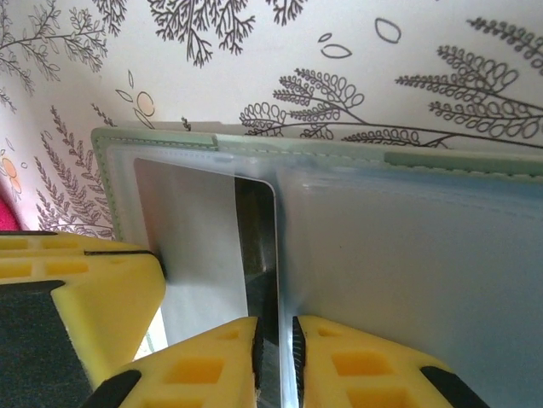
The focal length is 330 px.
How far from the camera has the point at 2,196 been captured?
0.642 feet

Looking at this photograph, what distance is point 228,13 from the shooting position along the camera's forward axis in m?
0.075

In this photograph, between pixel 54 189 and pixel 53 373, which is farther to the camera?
pixel 54 189

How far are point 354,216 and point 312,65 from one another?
33 millimetres

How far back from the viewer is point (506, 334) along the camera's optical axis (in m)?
0.063

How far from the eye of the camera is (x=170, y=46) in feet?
0.285

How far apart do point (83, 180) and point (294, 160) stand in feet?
0.341

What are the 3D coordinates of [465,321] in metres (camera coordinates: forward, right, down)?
(0.066, 0.039, 0.024)

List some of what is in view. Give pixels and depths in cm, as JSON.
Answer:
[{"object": "card holder", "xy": [108, 183], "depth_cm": 12.8}]

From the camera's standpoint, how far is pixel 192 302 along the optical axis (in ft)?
0.386

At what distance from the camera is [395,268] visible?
0.232ft

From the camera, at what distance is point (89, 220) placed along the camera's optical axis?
149 millimetres

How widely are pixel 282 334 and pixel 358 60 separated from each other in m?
0.075

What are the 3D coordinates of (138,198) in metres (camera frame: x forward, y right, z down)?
(0.119, -0.047, -0.002)

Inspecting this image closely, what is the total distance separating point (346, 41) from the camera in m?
0.064

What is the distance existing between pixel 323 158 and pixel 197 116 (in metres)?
0.039

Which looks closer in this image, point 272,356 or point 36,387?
point 36,387

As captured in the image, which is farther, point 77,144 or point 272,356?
point 77,144
